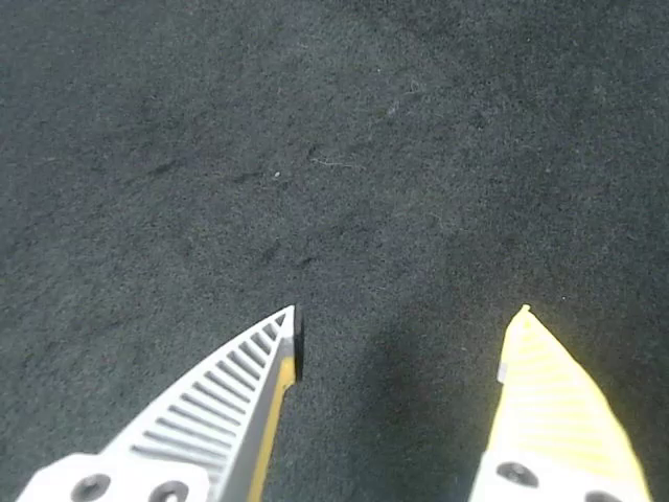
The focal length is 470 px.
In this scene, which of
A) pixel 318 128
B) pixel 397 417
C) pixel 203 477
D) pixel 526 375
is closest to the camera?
pixel 203 477

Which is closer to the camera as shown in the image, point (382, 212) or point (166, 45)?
point (382, 212)

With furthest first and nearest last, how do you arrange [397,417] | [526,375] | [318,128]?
[318,128] > [397,417] > [526,375]

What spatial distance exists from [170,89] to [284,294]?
0.325 feet

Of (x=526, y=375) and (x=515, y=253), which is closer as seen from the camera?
(x=526, y=375)

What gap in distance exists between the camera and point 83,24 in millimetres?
208

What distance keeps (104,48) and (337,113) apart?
10.5 cm

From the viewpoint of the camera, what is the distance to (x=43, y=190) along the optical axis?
0.614 feet

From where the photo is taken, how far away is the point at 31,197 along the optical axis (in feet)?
0.61

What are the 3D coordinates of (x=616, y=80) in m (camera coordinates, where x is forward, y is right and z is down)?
(0.189, 0.116, -0.065)

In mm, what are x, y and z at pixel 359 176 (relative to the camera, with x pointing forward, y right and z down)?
(183, 14, -26)

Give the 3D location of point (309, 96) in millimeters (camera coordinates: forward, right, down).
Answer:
(194, -6, -60)

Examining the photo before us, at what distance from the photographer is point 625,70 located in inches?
7.48

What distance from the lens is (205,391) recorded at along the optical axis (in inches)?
3.78

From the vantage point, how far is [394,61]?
196 millimetres

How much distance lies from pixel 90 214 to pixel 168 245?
0.03 meters

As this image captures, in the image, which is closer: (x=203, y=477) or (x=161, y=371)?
(x=203, y=477)

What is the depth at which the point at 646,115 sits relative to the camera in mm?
184

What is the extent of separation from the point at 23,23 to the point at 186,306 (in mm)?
151

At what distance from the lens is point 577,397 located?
96mm

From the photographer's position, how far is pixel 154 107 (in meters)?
0.20

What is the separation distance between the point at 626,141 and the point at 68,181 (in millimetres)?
217

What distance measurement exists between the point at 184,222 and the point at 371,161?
0.248ft
